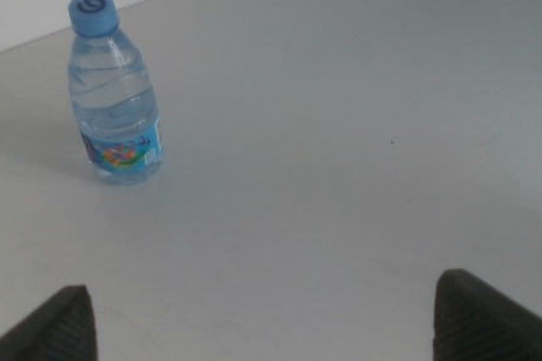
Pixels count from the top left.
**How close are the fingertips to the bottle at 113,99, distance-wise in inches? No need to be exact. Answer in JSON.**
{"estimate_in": 13}

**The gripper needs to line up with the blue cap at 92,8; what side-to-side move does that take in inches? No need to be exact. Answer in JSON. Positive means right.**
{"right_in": -4}

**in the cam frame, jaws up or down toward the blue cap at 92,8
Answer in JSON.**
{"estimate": "up"}

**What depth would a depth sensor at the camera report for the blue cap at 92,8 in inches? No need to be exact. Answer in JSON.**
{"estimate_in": 15}

